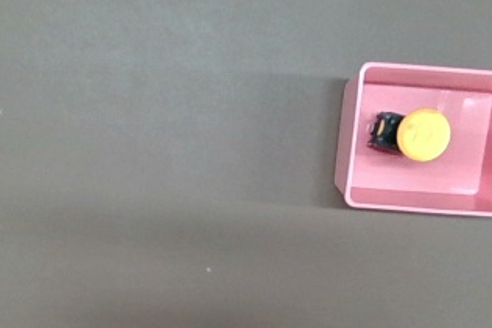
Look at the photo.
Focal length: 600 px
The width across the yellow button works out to 0.038 m.
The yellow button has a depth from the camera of 0.440 m.
